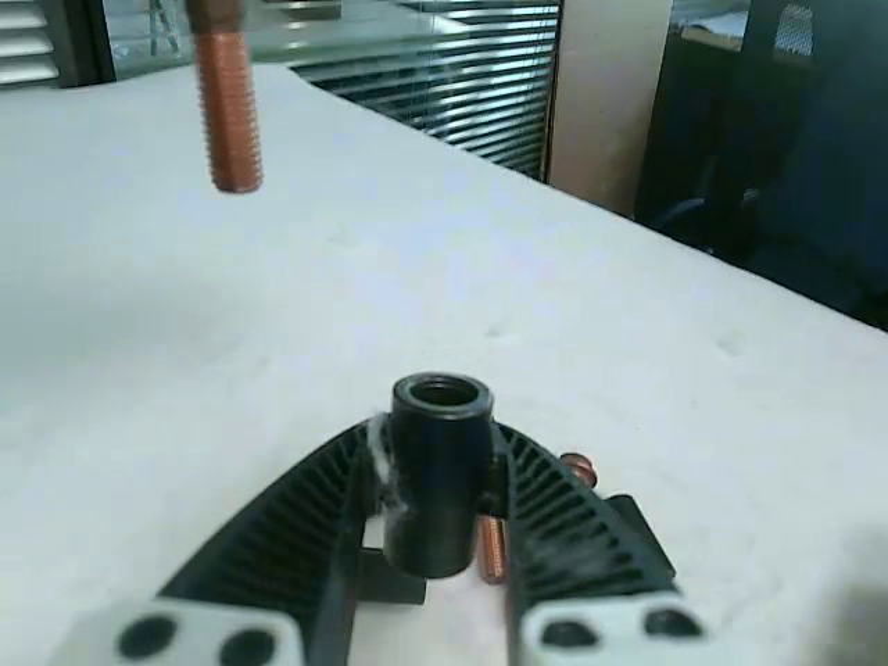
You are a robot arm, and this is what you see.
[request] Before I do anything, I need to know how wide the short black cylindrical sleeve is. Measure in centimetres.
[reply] 1.8 centimetres
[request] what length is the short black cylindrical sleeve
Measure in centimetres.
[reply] 4.1 centimetres
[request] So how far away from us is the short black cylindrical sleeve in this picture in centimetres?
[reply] 11.7 centimetres
